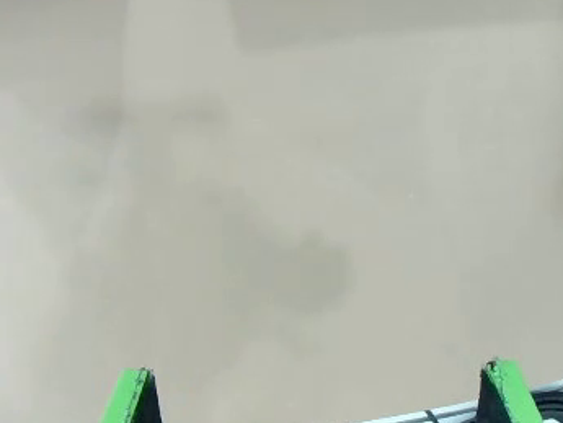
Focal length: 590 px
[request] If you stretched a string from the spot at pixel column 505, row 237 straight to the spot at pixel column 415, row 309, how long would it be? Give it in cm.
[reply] Somewhere around 7.1 cm.
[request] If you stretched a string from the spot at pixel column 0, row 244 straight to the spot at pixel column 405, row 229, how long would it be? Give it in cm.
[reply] Somewhere around 25.0 cm.
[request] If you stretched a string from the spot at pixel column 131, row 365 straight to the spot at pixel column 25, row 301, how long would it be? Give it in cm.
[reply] Somewhere around 7.9 cm.
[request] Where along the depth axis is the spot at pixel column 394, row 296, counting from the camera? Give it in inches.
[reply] About 13.8 in.
